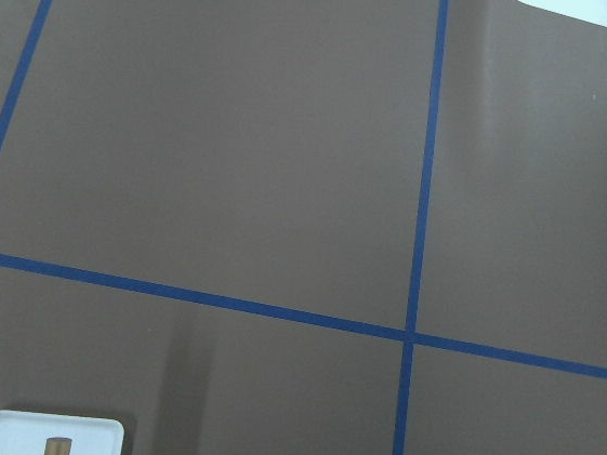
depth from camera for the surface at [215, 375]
Approximately 17.0 inches
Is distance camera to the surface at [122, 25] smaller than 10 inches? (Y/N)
N
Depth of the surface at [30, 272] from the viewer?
Approximately 16.5 inches
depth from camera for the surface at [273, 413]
Approximately 17.1 inches
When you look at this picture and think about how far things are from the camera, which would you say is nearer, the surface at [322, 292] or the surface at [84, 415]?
The surface at [84, 415]
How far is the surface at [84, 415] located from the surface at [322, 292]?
Approximately 8.8 inches
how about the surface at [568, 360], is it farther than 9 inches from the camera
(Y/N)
Y
